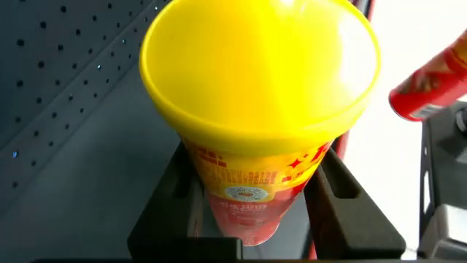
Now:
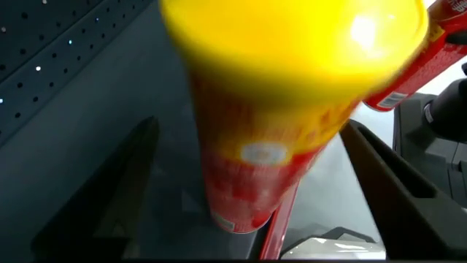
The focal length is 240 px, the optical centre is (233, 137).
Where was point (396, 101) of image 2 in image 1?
[429, 112]
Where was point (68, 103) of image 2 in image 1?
[101, 128]
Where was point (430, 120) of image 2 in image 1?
[462, 128]
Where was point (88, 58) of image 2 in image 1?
[116, 80]
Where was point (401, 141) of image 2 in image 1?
[431, 149]
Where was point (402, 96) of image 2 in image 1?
[437, 108]
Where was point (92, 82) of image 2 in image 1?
[122, 105]
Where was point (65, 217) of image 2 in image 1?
on the gripper
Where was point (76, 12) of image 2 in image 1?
[105, 37]
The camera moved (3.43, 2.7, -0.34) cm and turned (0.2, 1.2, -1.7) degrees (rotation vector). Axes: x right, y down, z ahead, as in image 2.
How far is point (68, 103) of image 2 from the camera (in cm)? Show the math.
Match in image 1: (101, 128)
Lens distortion: small
Without the rotation = (101, 128) rotated by (-0.2, -1.2, 1.7) degrees = (95, 125)
Disparity in x = 95 − 68 = 27 px
Pixels from centre = 95 − 233 = -138 px
Depth = (focal length × move right − pixels from centre × move ahead) ÷ disparity = (240 × 3.43 − (-138) × (-0.34)) ÷ 27 = (823.2 − 46.92) ÷ 27 = 776.28 ÷ 27 = 28.8 cm
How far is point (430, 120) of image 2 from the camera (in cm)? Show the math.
Match in image 1: (462, 128)
Lens distortion: small
Without the rotation = (462, 128) rotated by (-0.2, -1.2, 1.7) degrees = (453, 136)
Disparity in x = 453 − 430 = 23 px
Pixels from centre = 453 − 233 = 220 px
Depth = (focal length × move right − pixels from centre × move ahead) ÷ disparity = (240 × 3.43 − 220 × (-0.34)) ÷ 23 = (823.2 − (-74.8)) ÷ 23 = 898 ÷ 23 = 39.0 cm
